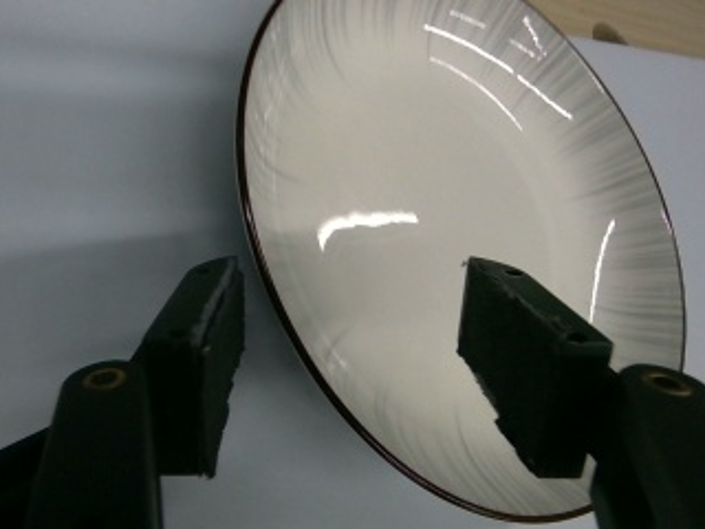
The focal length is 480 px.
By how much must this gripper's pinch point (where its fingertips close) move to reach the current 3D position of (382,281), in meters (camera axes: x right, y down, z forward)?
(0.009, -0.002, 0.034)

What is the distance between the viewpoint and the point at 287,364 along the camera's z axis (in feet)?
0.443

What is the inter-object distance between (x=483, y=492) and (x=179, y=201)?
11.1 centimetres

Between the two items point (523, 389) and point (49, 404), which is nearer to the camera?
point (523, 389)

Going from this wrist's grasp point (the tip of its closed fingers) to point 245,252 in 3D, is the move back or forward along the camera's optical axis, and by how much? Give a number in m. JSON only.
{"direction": "forward", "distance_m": 0.021}

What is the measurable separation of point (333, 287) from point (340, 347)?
0.056 ft

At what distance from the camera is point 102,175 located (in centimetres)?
11.9

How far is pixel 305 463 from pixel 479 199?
0.375 ft

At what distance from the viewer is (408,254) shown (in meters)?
0.157

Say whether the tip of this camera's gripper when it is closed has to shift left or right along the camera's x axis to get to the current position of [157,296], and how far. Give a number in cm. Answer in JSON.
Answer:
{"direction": "left", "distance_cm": 5.0}

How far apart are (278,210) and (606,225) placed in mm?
147

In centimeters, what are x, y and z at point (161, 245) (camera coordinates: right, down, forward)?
(-5.1, -0.5, 12.3)

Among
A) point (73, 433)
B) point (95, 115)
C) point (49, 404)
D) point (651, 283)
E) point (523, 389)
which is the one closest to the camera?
point (73, 433)

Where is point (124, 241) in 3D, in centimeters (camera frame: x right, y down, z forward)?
(-5.9, -0.6, 11.8)

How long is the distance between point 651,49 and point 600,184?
234mm

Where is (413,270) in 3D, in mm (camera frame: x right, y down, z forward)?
(19, 2, 156)

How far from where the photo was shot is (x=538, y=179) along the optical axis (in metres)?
0.204

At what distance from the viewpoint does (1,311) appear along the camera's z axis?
0.100 meters

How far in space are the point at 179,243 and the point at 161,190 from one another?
1.6 centimetres

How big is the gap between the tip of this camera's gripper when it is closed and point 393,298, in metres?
0.037

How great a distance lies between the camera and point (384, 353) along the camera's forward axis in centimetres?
14.0

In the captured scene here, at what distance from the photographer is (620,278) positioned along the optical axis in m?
0.201

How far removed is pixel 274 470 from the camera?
0.413ft

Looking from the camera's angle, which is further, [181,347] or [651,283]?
[651,283]

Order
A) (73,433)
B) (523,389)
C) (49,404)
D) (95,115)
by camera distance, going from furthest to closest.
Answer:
(95,115)
(49,404)
(523,389)
(73,433)

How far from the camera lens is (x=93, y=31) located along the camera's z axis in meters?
0.126

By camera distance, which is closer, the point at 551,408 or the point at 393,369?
the point at 551,408
